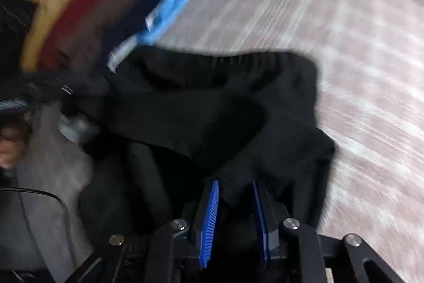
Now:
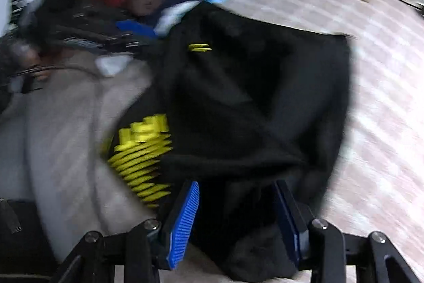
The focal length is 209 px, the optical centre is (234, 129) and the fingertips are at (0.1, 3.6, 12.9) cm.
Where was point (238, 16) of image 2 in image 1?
[178, 53]
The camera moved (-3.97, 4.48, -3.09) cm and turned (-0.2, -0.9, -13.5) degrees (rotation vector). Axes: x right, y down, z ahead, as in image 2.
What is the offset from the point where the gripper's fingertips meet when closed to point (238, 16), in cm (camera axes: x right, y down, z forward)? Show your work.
In image 1: (178, 53)
Lens distortion: too large to triangulate
Depth by eye ≈ 23.2 cm
Right of the camera ≈ 0.5 cm
Down from the camera ≈ -14.1 cm
From the fingertips = (right, down, depth) − fingertips = (0.5, -14.1, 23.2) − (0.1, 3.6, 12.9) = (0.4, -17.7, 10.3) cm
Is that point where the fingertips would close? no
